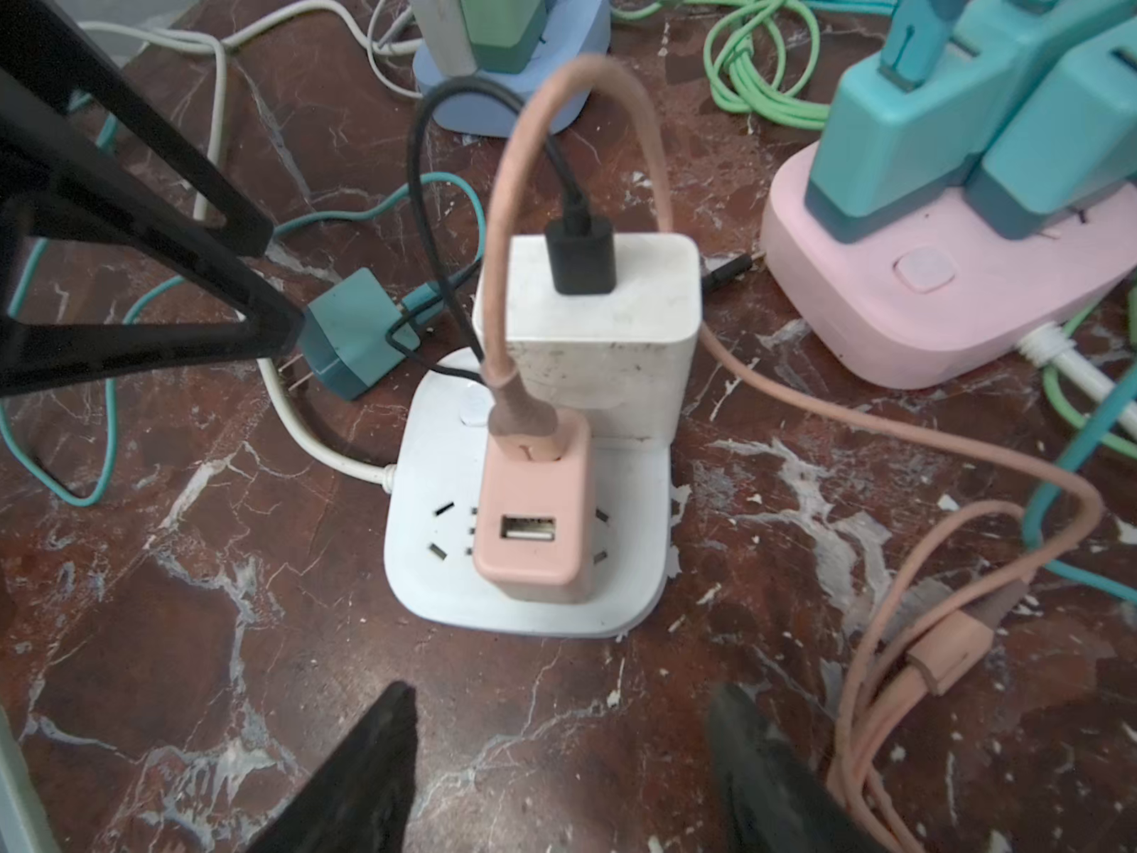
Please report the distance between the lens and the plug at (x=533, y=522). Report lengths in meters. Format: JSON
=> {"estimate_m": 0.111}
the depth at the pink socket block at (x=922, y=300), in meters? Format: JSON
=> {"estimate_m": 0.158}
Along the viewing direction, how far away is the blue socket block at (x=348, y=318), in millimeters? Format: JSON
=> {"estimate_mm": 215}
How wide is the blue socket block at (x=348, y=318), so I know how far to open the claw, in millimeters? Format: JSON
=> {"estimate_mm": 45}
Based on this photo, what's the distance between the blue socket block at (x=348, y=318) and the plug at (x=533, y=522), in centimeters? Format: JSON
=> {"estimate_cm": 15.1}
